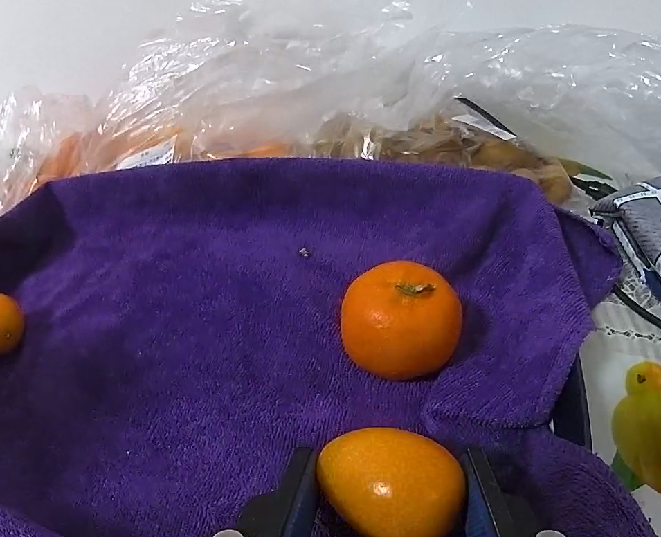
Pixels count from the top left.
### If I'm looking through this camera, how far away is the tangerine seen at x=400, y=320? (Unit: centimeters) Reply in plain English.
13.0 centimeters or so.

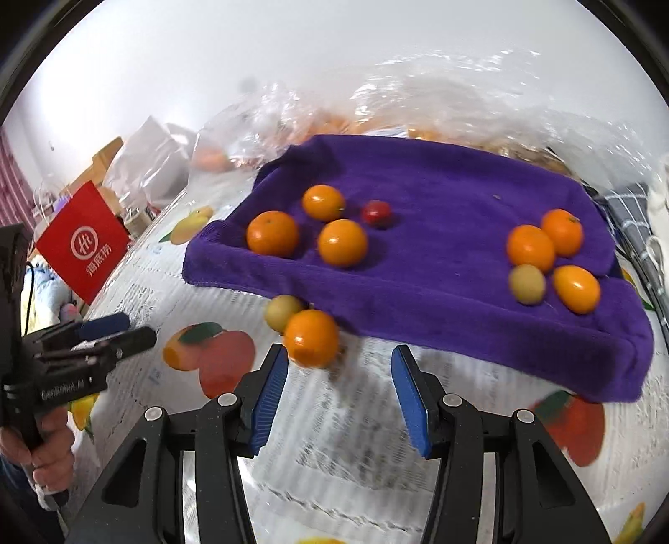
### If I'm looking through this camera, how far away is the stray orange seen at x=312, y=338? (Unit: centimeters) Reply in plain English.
13.1 centimeters or so.

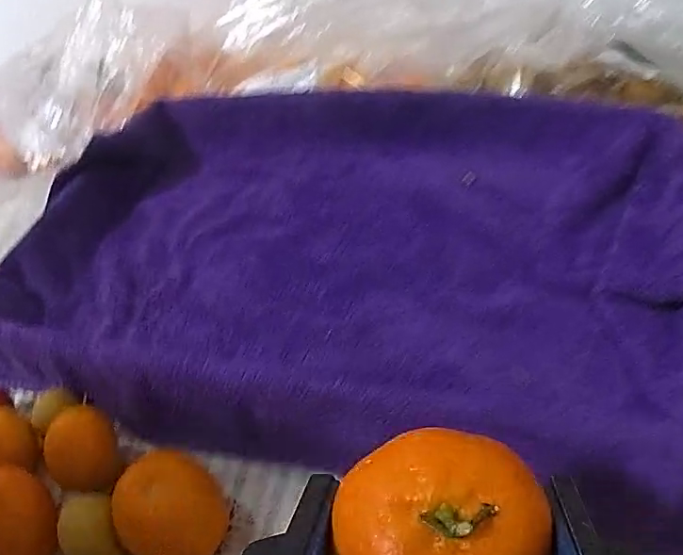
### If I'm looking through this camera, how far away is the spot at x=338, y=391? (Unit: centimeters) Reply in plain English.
17.2 centimeters or so.

